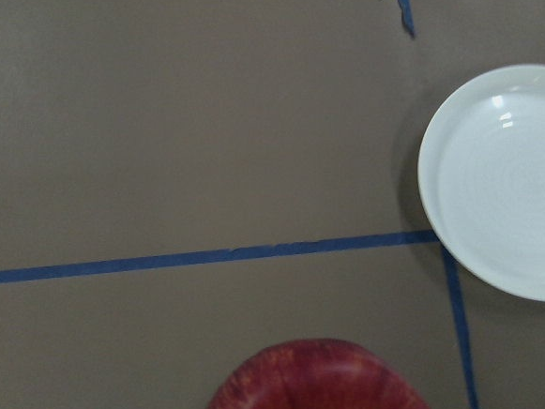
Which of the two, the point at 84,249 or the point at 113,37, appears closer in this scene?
the point at 84,249

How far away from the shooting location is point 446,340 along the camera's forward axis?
0.330 m

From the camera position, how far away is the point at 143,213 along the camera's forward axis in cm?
35.7

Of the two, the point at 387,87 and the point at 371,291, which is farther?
the point at 387,87

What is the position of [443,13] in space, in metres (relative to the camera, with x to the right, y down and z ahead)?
(0.146, -0.163, 0.374)

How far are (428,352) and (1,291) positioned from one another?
13.38 inches

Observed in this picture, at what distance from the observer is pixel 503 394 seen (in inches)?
12.66

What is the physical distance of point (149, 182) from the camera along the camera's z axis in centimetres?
36.1

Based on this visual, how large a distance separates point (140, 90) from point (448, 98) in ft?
0.828

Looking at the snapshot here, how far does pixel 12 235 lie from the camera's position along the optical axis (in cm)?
35.8

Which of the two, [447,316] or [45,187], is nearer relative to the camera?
[447,316]

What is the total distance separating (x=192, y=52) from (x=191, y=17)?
0.106 feet

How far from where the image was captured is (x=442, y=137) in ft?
1.129

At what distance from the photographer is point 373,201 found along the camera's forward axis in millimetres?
350

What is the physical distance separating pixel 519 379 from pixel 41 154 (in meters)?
0.420

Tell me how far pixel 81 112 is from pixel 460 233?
0.325 metres

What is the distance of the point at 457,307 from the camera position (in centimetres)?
33.4

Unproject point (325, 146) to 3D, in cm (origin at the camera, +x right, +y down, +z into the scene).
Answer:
(4.3, -4.7, 35.9)

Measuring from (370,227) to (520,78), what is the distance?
0.552 feet

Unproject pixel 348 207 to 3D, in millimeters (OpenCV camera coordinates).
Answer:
(61, 3, 350)

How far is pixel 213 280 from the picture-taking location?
1.133ft
